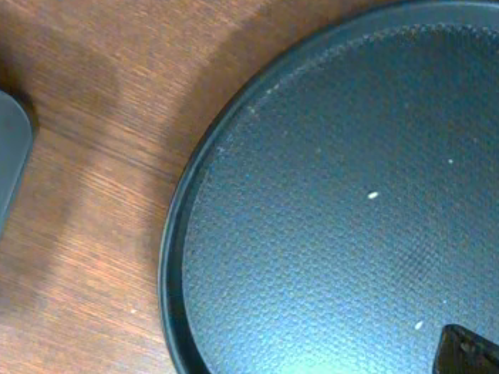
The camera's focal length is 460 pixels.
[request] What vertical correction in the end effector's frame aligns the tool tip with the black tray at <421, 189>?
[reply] 6.9 centimeters down.
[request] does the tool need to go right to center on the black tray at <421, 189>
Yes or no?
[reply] Yes.
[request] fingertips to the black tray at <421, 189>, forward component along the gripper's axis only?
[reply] Around 21.8 centimeters.
